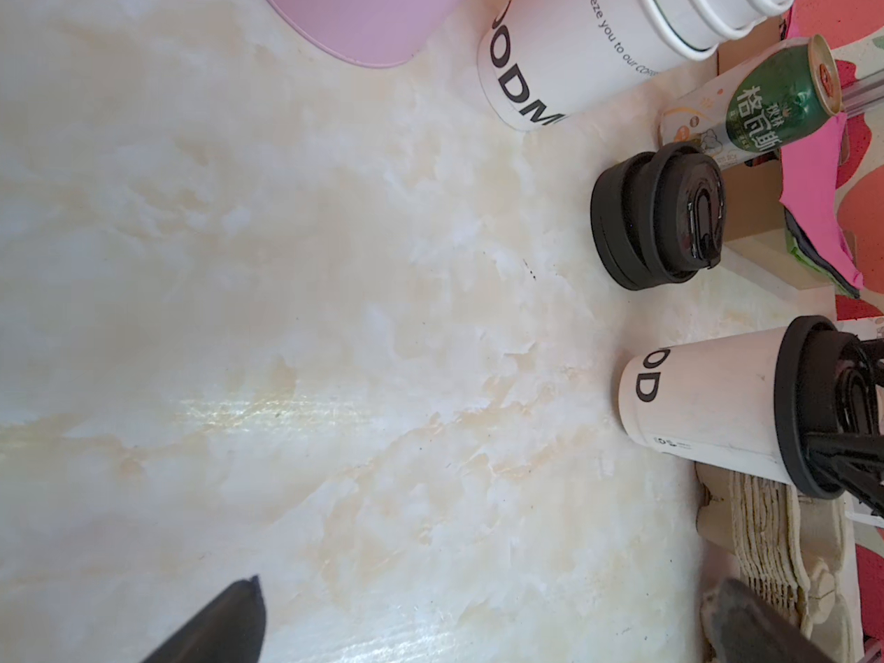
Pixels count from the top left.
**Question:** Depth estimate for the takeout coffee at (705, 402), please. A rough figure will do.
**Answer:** It's 265 millimeters away.

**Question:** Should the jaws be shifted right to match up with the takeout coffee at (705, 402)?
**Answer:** yes

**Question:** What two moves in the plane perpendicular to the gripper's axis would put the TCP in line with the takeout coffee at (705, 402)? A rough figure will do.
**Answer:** It's 127 millimeters right and 64 millimeters down.

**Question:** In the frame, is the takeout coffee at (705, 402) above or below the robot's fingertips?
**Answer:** In the frame, the takeout coffee at (705, 402) is above the robot's fingertips.

